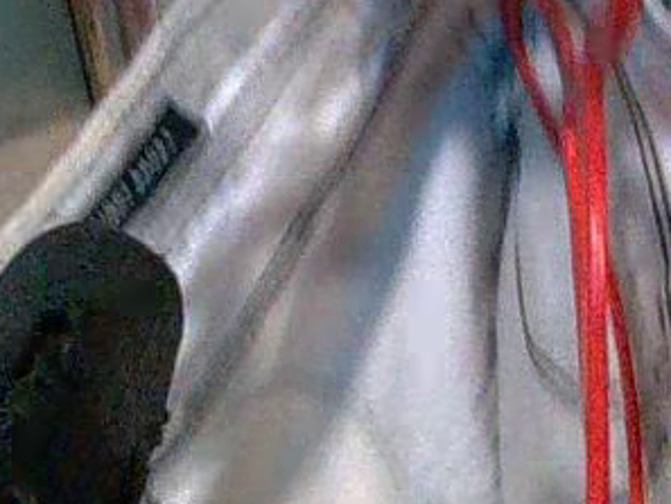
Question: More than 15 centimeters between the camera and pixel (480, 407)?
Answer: yes

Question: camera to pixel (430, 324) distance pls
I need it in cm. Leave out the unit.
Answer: 31.2

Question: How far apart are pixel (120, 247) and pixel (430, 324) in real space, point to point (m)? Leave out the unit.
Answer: 0.225

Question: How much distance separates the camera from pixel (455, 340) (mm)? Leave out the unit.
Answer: 311

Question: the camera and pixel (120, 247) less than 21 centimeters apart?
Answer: yes

